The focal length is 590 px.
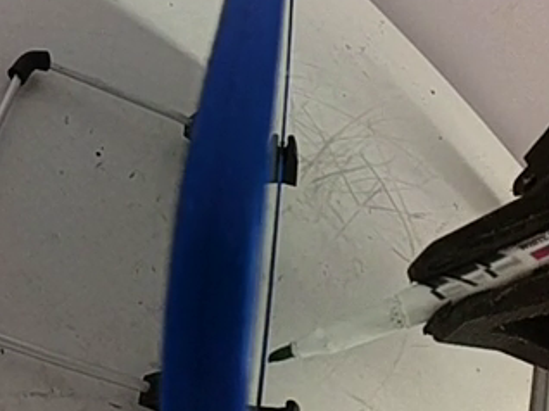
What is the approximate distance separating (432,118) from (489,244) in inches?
18.36

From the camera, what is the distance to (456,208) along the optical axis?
513 mm

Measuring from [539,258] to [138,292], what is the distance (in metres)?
0.18

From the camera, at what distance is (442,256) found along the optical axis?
0.14 metres

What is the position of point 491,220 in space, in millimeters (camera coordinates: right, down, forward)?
(57, 4, 148)

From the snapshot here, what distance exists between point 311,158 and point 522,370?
9.62 inches

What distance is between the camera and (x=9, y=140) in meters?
0.26

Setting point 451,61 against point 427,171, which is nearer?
point 427,171

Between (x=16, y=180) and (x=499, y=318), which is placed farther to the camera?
(x=16, y=180)

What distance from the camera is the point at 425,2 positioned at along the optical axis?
0.68 m

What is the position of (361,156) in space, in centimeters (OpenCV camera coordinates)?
(6.8, -3.8, 45.2)

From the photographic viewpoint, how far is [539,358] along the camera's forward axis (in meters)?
0.16

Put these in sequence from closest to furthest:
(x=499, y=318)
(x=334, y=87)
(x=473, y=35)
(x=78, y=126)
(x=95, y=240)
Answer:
(x=499, y=318)
(x=95, y=240)
(x=78, y=126)
(x=334, y=87)
(x=473, y=35)

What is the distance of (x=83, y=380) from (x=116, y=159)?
0.12 metres

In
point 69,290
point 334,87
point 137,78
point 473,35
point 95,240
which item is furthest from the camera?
point 473,35

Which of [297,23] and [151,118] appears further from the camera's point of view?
[297,23]

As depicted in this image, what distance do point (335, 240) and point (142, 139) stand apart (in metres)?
0.14

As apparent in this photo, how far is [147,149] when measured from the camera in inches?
12.36

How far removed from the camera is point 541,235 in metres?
0.14

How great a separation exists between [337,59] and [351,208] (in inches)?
7.03

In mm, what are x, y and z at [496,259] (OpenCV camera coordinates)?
(55, 14, 140)

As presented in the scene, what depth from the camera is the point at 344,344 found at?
144mm

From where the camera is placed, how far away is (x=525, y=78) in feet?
2.22
